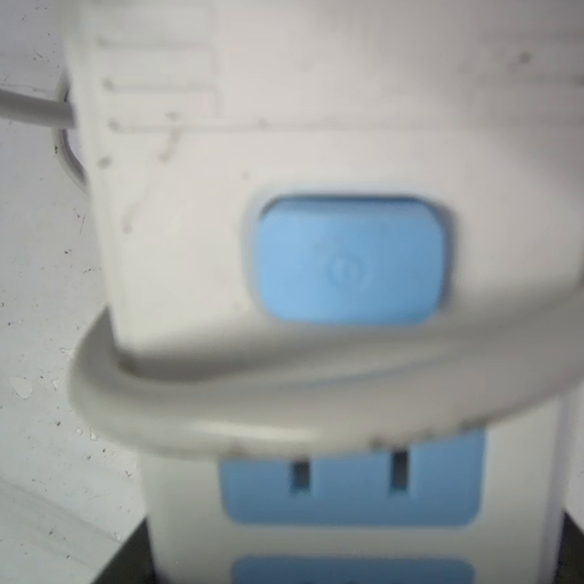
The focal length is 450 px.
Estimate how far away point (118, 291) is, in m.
0.054
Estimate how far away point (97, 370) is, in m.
0.055
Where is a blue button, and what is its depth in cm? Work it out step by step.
Location: (352, 257)
Endpoints: (250, 260), (450, 260)
Size in the image = 450 - 250 = 200 px
Real size ≈ 2.3 cm
Depth = focal length × real size / size in the image = 450 × 2.3 / 200 = 5.2 cm
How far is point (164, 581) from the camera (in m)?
0.065
